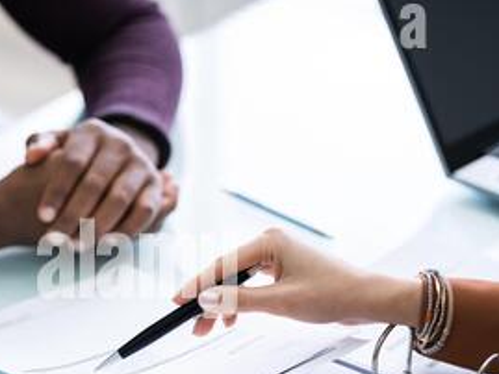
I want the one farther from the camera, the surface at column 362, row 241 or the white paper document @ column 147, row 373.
The surface at column 362, row 241

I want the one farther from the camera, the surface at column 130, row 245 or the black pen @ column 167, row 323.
The surface at column 130, row 245

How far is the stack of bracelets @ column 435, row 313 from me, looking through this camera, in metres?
Approx. 1.089 metres

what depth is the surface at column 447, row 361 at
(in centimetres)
Approx. 109.7 centimetres

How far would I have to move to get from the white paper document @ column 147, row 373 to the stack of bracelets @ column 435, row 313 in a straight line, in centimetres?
Approx. 19.9 centimetres

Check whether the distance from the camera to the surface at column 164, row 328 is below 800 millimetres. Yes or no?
No

